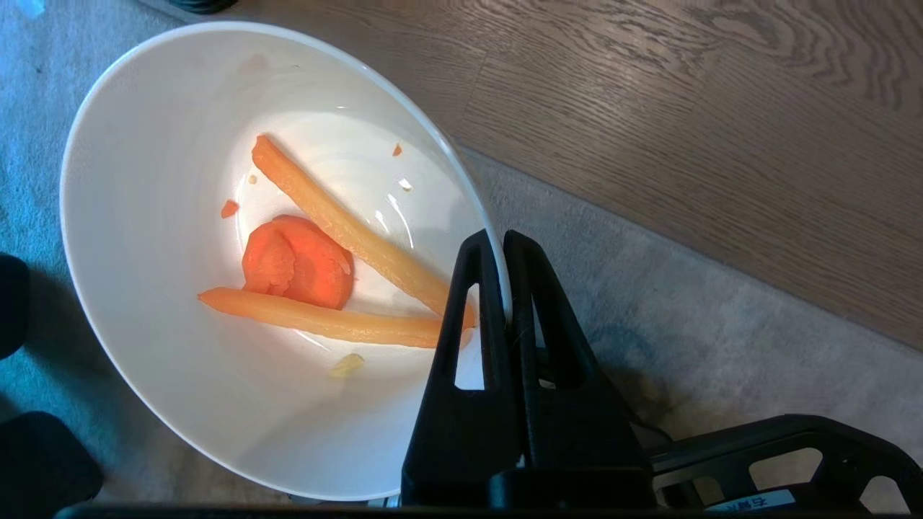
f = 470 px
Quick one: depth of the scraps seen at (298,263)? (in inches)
5.7
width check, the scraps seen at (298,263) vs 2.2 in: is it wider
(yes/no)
No
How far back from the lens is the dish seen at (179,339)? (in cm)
14.2
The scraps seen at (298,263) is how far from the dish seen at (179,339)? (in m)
0.042
